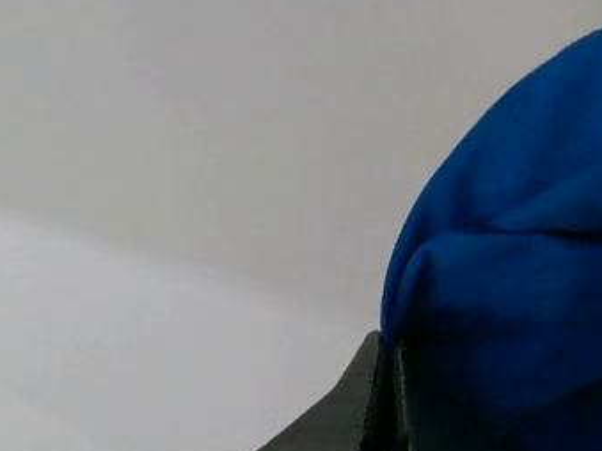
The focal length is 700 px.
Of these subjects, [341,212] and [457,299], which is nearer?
[457,299]

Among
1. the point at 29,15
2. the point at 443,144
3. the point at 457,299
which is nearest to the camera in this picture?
the point at 457,299

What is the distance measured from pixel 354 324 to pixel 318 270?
0.229 ft

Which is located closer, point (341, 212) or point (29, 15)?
point (29, 15)

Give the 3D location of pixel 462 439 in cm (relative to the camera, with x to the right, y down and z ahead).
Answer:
(2.1, 2.8, 8.8)

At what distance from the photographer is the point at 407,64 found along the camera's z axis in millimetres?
645

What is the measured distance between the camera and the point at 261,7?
615 mm

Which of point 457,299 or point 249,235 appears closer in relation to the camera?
point 457,299

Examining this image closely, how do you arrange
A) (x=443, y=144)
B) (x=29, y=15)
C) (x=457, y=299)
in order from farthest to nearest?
1. (x=443, y=144)
2. (x=29, y=15)
3. (x=457, y=299)

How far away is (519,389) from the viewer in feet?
0.457

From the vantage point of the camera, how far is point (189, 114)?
2.065 feet

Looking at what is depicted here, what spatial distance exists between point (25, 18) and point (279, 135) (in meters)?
0.220

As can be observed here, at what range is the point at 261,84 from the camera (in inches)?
24.86

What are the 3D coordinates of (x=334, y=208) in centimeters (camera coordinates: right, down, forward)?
(3.4, -1.6, 67.1)

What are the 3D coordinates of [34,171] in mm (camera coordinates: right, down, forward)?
(-220, -44, 621)

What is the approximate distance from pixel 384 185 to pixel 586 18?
0.256 m

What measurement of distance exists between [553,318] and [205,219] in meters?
0.537

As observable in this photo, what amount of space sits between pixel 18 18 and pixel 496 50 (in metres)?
0.410

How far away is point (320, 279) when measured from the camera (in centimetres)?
68.8

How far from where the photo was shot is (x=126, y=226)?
64.6 centimetres

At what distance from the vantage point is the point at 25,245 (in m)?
0.635

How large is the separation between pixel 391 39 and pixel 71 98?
0.278 m

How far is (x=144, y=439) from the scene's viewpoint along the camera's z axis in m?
0.700
